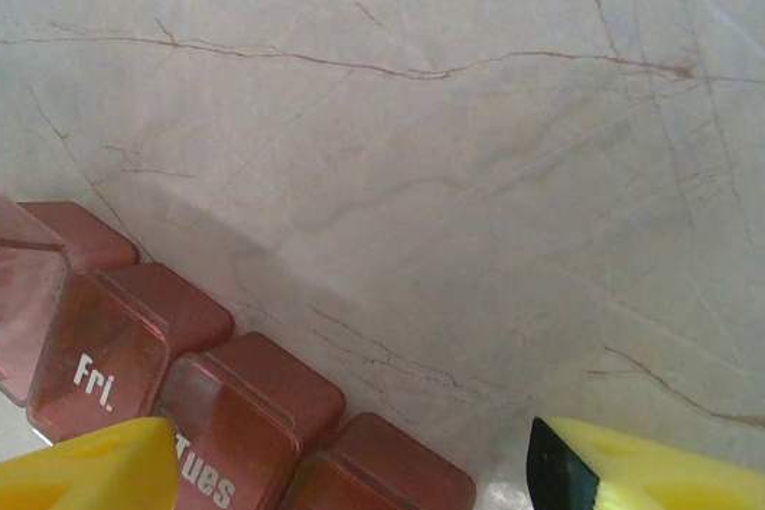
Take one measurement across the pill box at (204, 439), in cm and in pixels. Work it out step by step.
Physical span ≈ 2.7 cm
Edges: (157, 410), (284, 490)
Span in the image = √((284 − 157)² + (490 − 410)²) = 150 px
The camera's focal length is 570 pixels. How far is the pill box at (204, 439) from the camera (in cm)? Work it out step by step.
Depth = focal length × physical span ÷ span in the image = 570 × 2.7 ÷ 150 = 10.3 cm
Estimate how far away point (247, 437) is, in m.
0.095
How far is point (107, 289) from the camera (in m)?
0.106
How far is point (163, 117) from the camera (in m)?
0.124
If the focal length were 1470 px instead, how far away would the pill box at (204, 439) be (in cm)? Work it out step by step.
Depth = focal length × physical span ÷ span in the image = 1470 × 2.7 ÷ 150 = 26.5 cm
